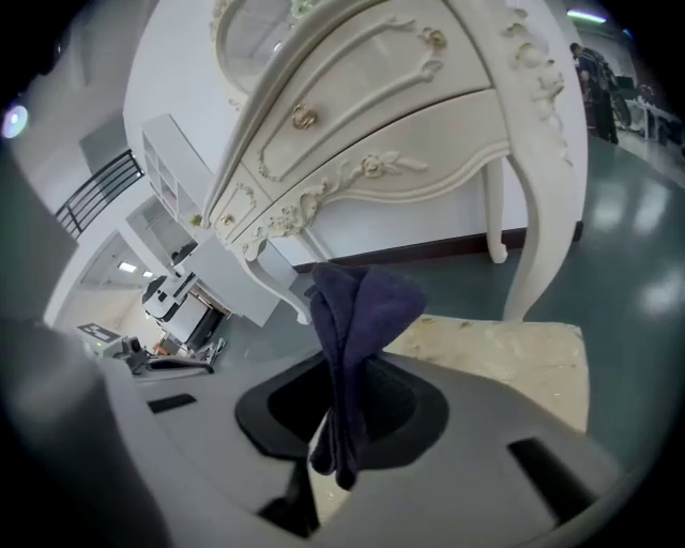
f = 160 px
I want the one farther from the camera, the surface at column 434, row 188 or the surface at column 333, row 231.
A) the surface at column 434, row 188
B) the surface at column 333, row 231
B) the surface at column 333, row 231
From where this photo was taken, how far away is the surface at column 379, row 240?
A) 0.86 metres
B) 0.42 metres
A) 0.86 metres
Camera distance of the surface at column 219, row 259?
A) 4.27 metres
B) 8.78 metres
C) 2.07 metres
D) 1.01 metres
D) 1.01 metres
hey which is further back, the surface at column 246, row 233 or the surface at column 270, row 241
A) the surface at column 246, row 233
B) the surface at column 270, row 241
B) the surface at column 270, row 241
